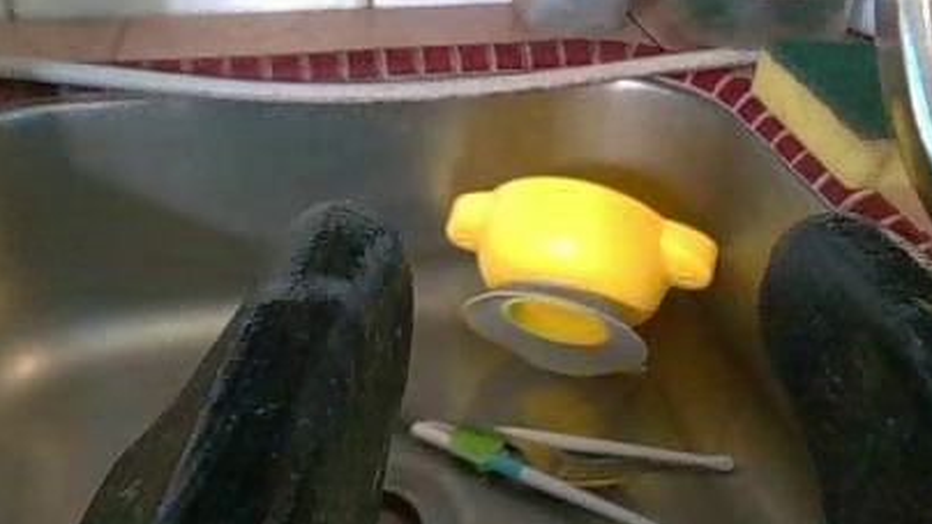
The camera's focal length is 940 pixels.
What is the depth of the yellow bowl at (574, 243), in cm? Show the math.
Real span ≈ 13.9 cm
Edge pixels: (450, 212), (709, 278)
Span in pixels = √((709 - 450)² + (278 - 212)²) = 267 px
Depth = focal length · real span / span in pixels = 940 · 13.9 / 267 = 48.9 cm
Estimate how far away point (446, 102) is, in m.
0.47
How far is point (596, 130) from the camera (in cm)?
49.3
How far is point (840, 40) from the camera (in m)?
0.49
